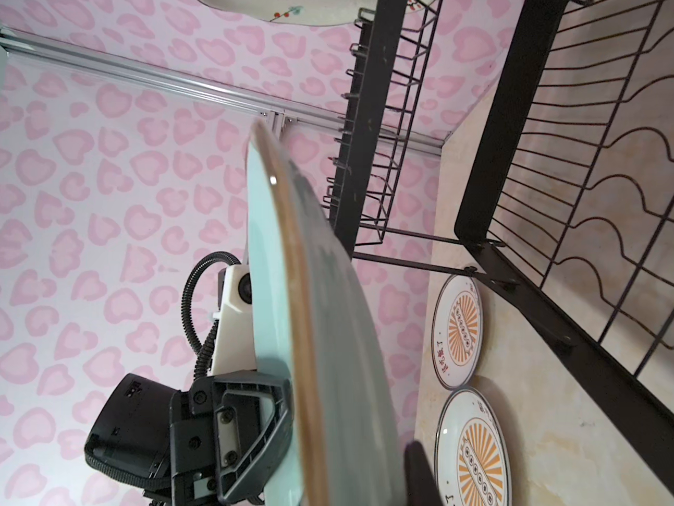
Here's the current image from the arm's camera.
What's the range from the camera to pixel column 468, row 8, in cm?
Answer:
Close to 51.7 cm.
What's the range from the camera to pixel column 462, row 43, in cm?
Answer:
Close to 57.6 cm.
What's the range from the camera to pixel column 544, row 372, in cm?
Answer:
Close to 35.5 cm.
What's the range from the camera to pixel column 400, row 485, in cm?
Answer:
Close to 7.7 cm.
